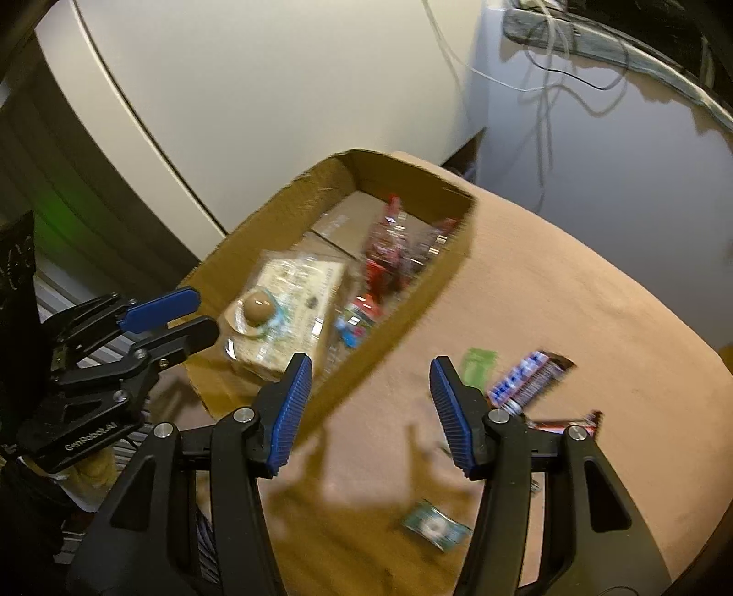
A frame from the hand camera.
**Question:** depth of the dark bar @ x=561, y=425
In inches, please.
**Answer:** 6.0 inches

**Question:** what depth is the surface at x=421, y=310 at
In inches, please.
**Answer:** 9.0 inches

